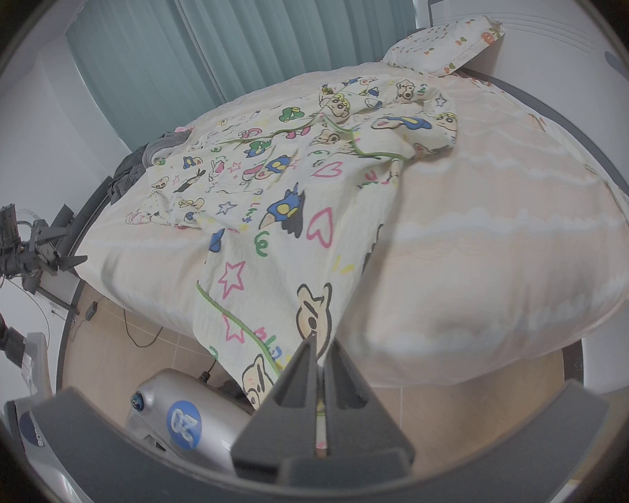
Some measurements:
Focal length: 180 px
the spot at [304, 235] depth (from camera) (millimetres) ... 113
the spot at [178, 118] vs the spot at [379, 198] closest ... spot at [379, 198]
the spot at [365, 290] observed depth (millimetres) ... 104
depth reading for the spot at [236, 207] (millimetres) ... 171
